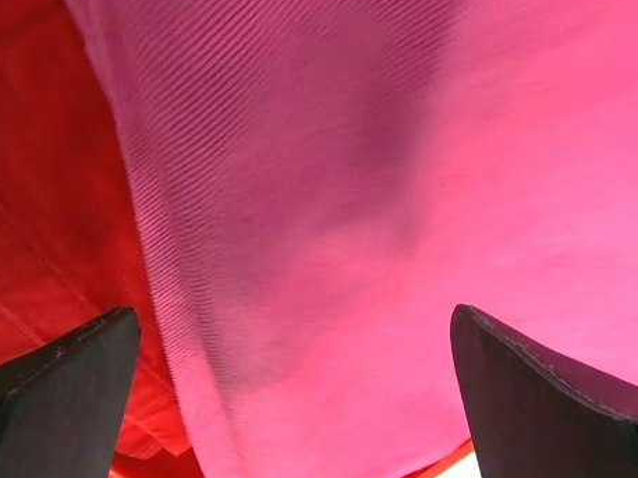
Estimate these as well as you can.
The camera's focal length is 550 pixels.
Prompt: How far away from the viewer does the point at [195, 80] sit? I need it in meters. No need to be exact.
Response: roughly 0.11 m

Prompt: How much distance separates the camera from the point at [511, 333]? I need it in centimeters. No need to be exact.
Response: roughly 12 cm

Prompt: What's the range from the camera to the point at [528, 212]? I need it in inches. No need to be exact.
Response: roughly 7 in

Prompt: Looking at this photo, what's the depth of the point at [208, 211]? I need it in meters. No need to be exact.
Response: roughly 0.13 m

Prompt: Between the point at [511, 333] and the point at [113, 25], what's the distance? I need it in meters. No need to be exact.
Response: roughly 0.11 m

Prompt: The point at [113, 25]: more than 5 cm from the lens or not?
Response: yep

